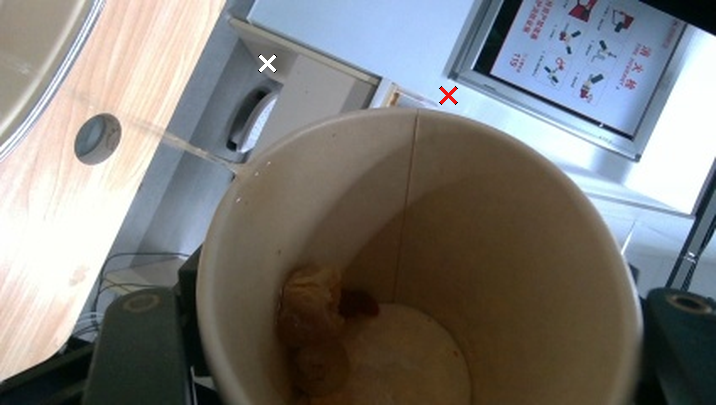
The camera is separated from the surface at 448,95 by 1.44 m.
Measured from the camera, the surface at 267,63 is 1.79 m away.
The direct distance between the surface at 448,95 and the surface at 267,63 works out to 0.90 m.
